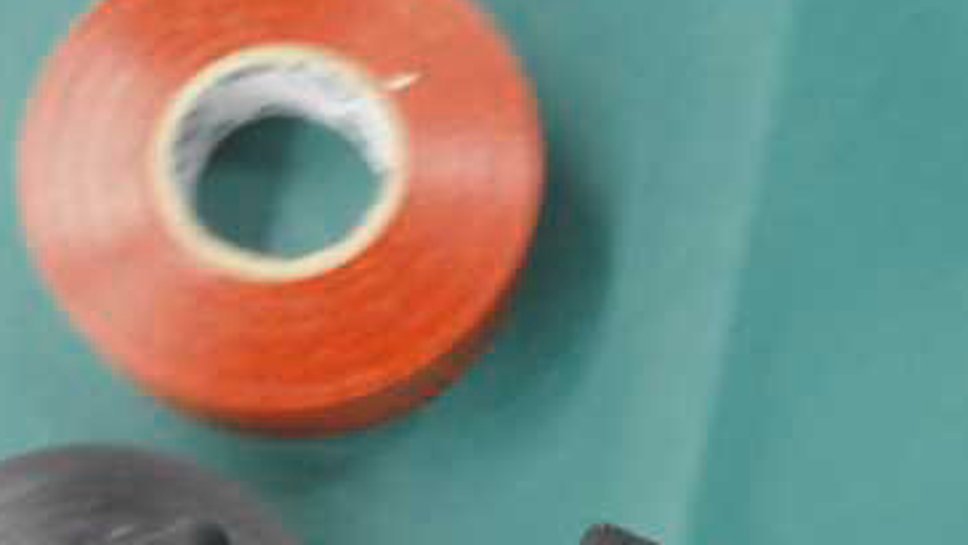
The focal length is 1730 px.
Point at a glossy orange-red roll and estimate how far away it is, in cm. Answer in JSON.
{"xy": [320, 27], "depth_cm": 25.1}
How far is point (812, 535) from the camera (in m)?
0.254
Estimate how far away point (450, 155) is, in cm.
24.7
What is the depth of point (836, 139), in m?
0.267
